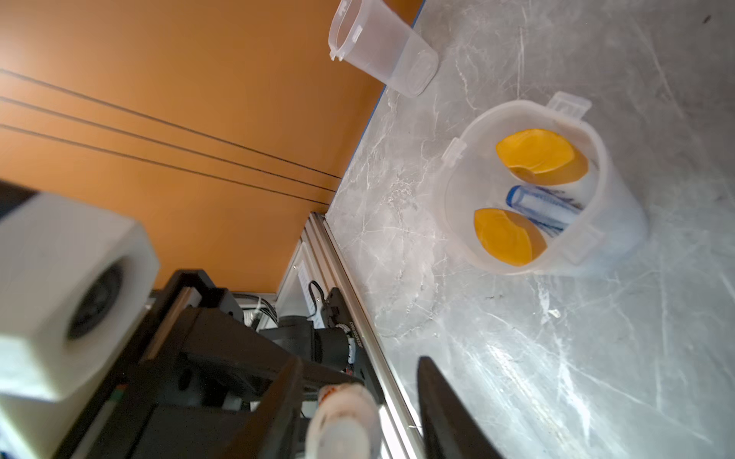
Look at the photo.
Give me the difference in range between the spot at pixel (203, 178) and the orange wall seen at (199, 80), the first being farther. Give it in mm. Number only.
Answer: 83
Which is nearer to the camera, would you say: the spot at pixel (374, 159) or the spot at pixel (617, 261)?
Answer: spot at pixel (617, 261)
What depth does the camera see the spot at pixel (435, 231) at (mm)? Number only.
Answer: 326
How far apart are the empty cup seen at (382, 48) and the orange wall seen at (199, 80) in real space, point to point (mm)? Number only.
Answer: 296
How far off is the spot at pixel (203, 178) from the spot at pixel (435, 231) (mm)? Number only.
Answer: 436
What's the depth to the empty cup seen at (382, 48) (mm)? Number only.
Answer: 320
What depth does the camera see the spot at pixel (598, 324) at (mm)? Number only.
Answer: 192
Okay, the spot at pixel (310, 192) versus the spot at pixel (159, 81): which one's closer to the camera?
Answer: spot at pixel (159, 81)
